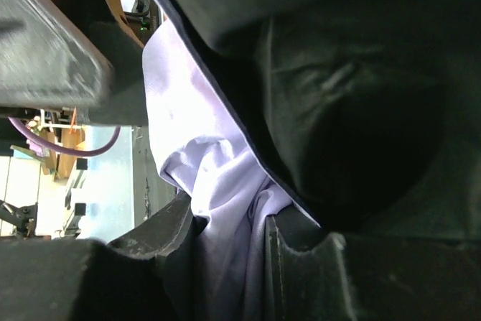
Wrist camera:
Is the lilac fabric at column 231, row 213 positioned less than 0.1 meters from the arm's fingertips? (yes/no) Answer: Yes.
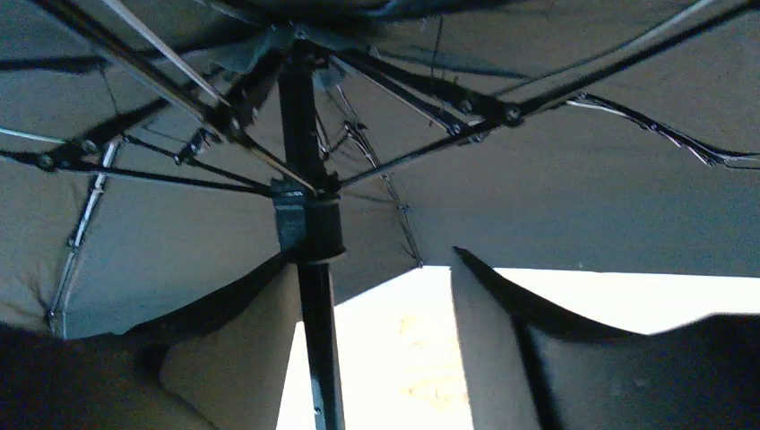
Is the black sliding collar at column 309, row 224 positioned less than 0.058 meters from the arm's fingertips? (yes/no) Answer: Yes.
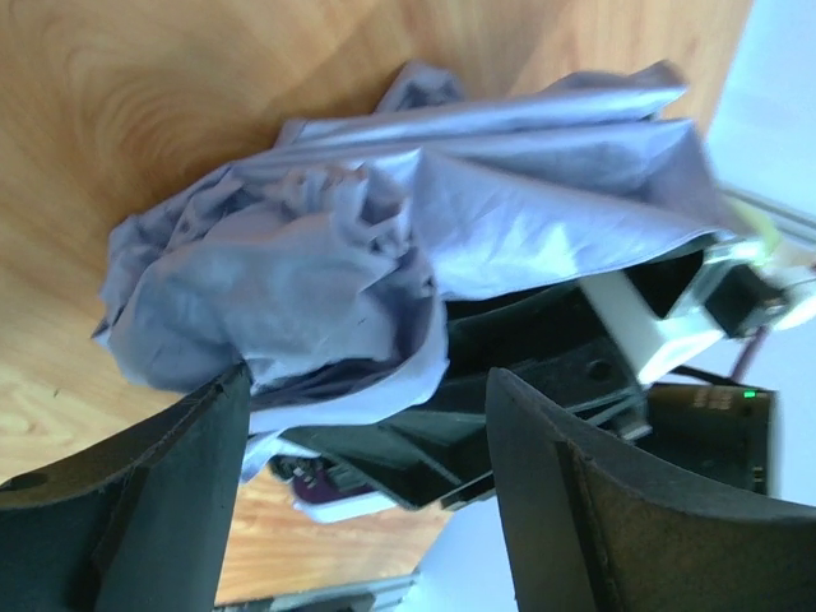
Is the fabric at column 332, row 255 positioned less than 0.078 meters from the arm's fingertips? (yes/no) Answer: Yes.
